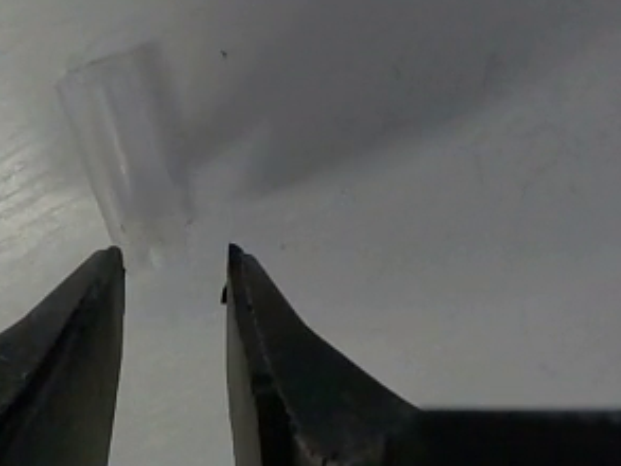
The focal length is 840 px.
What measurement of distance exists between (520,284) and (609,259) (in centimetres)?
1.9

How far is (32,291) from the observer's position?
16.8cm

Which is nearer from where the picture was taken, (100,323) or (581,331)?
(100,323)

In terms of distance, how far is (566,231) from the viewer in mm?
182

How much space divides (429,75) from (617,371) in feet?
0.302

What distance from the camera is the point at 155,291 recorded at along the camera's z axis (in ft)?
0.567

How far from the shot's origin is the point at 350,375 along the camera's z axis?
0.306ft

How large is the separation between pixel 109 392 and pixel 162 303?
0.126 ft

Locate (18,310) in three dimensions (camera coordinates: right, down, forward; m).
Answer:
(-0.061, 0.016, 0.170)

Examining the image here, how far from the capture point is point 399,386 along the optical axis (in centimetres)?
19.8

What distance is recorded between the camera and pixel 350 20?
0.149 metres

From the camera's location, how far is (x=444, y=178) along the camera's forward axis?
17.0 cm

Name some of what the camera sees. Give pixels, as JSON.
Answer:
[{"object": "clear cap", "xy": [126, 149]}]

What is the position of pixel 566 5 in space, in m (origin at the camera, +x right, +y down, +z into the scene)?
(0.046, -0.041, 0.155)

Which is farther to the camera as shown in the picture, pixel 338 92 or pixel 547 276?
pixel 547 276

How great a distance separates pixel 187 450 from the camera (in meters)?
0.198

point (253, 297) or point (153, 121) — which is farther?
point (153, 121)
